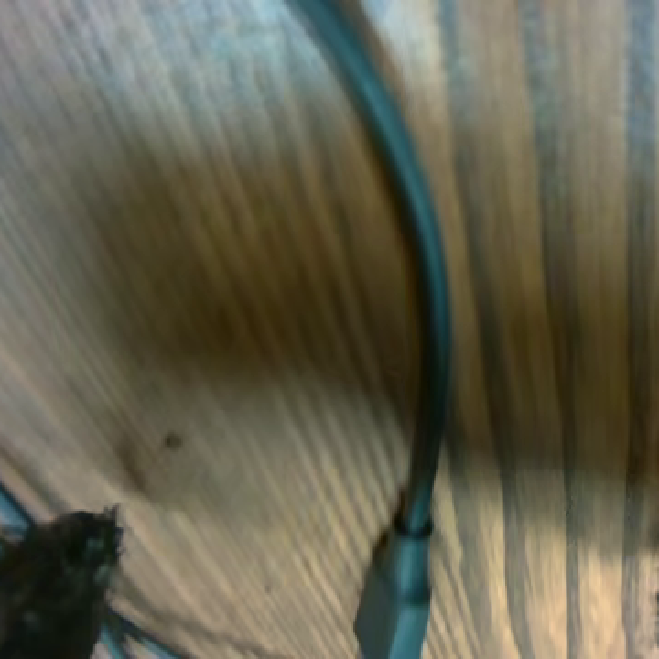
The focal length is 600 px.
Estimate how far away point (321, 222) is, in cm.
7.0
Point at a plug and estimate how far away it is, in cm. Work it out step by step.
Position in the image: (394, 597)
Opposite edges: (364, 589), (430, 593)
Size in the image = √((430 − 364)² + (593 − 589)²) = 66 px
Physical size ≈ 1.3 cm
Distance from the camera = focal length × physical size ÷ size in the image = 600 × 1.3 ÷ 66 = 11.8 cm
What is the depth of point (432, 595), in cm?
11.4
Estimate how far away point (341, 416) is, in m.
0.09
